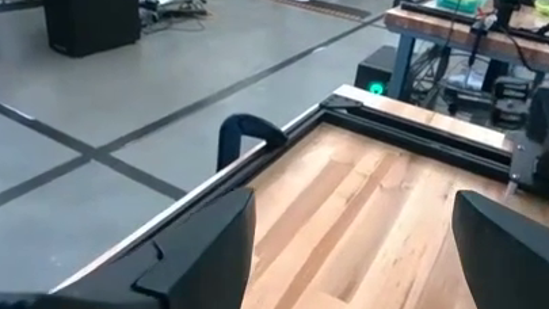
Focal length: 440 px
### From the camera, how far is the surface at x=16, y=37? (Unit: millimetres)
It's roughly 3304 mm from the lens.

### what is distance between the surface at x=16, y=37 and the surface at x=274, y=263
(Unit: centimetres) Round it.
Looks like 352 cm.

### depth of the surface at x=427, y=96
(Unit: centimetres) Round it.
The camera is 258 cm from the surface at x=427, y=96.

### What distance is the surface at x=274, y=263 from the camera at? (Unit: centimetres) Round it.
45 cm from the camera.

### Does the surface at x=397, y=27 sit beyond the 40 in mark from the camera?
Yes.

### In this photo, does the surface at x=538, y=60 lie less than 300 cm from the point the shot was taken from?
Yes.

